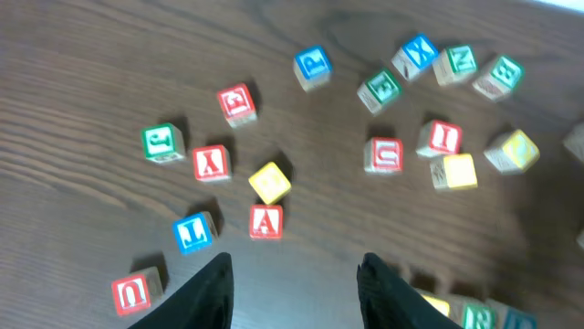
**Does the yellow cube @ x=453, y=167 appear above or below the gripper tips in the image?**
above

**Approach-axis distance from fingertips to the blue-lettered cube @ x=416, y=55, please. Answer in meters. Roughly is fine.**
0.25m

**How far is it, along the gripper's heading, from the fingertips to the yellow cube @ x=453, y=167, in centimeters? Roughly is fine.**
19cm

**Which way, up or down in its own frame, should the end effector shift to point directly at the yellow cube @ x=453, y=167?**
down

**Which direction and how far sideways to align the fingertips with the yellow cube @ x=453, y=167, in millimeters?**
right 158mm

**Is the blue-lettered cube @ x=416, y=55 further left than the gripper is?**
no

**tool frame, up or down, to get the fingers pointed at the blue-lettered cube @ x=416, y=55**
up

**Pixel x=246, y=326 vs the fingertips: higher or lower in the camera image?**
lower

